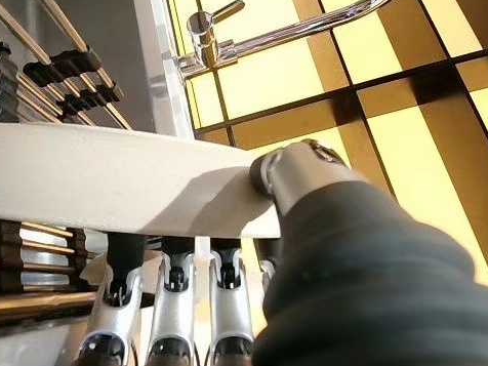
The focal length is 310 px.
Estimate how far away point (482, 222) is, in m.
0.488
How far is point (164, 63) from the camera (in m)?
0.497
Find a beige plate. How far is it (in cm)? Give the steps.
Position in the image: (103, 179)
Edges: (92, 228), (101, 128)
Size in the image = sqrt((101 - 92)^2 + (228 - 128)^2) = 100 px
Physical size: about 3.1 cm
Depth = focal length * physical size / size in the image = 310 * 3.1 / 100 = 9.6 cm
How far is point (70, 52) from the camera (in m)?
0.260
